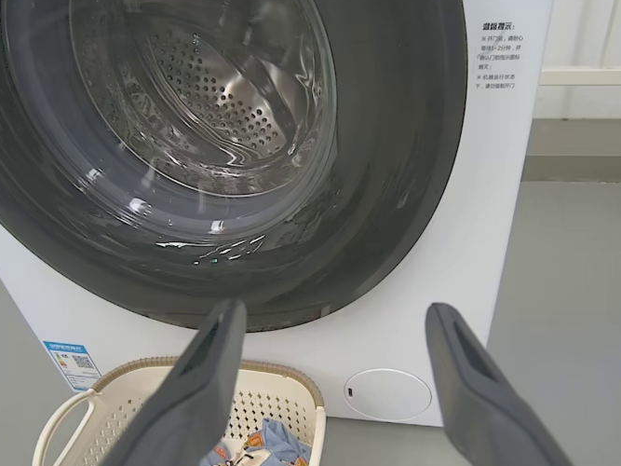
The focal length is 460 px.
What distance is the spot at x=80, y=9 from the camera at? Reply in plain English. The spot at x=80, y=9 is at a depth of 0.406 m.
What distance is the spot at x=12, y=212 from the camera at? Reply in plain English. The spot at x=12, y=212 is at a depth of 0.458 m.
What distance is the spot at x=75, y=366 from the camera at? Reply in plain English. The spot at x=75, y=366 is at a depth of 0.647 m.
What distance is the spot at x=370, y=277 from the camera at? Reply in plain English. The spot at x=370, y=277 is at a depth of 0.408 m.
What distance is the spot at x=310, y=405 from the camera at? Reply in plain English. The spot at x=310, y=405 is at a depth of 0.528 m.
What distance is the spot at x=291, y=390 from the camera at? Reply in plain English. The spot at x=291, y=390 is at a depth of 0.544 m.
